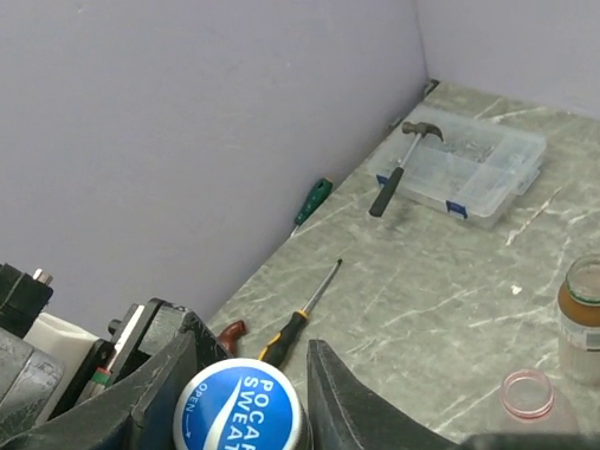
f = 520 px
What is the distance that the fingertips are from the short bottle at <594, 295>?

36.0 centimetres

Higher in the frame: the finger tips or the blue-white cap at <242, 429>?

the finger tips

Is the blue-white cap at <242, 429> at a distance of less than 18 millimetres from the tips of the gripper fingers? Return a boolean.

false

